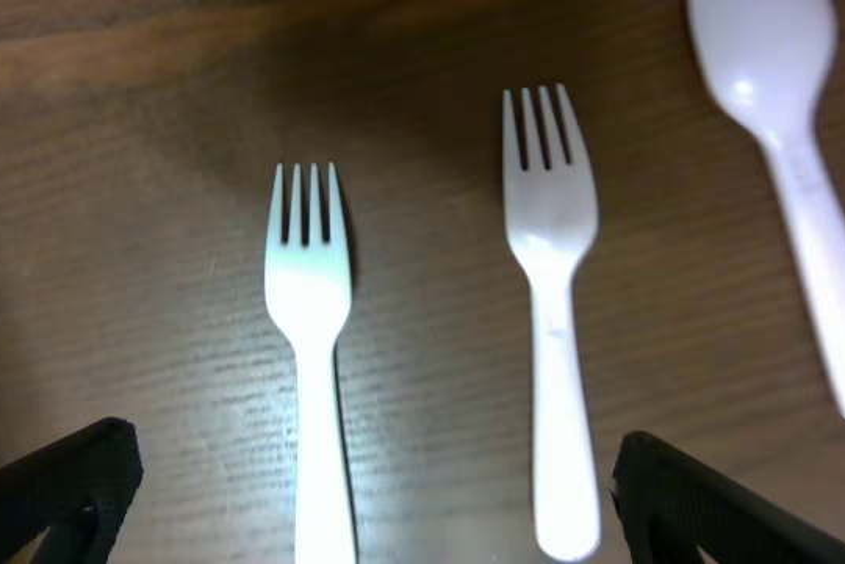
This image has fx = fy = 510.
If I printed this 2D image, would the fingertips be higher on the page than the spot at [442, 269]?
no
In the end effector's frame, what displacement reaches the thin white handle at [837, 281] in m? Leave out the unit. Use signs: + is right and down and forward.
(0.143, -0.006, 0.070)
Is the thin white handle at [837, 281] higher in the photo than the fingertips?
yes
